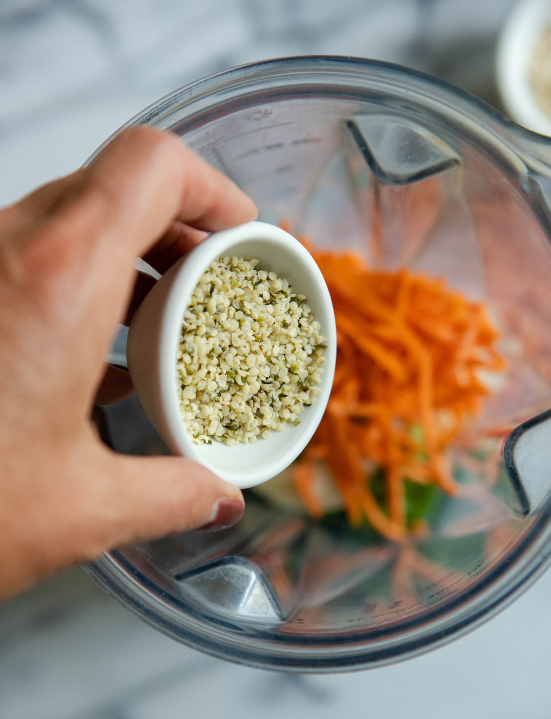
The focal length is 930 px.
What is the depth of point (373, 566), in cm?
30.6
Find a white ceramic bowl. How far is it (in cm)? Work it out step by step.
Pixel: (165, 343)
Edges: (212, 470), (238, 226)
Size in the image = sqrt((238 - 212)**2 + (470 - 226)**2) = 245 px
True size ~ 6.0 cm
Distance = focal length * true size / size in the image = 930 * 6.0 / 245 = 22.8 cm
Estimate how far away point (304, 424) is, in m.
0.243
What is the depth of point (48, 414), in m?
0.189
